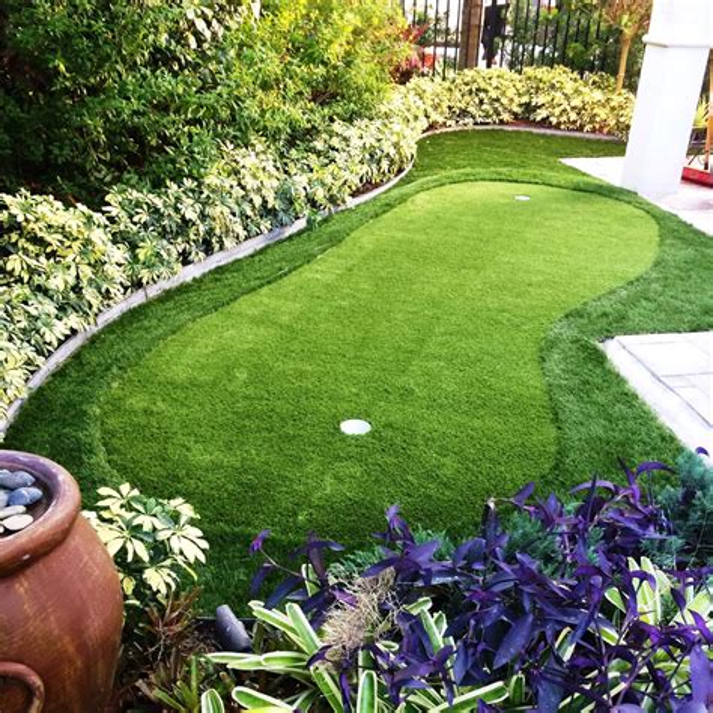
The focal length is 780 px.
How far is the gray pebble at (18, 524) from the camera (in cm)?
147.5
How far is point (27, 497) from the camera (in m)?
1.570
